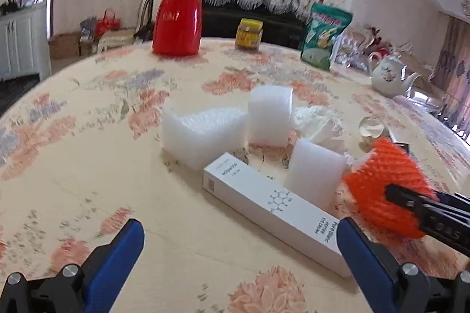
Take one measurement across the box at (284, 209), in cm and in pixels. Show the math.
Physical size ~ 3.9 cm
Endpoints: (270, 233), (294, 194)
Size in pixels = sqrt((294 - 270)**2 + (233 - 194)**2) = 46 px
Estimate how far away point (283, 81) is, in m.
0.541
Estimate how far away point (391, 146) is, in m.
0.204
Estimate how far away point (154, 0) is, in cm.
200.0
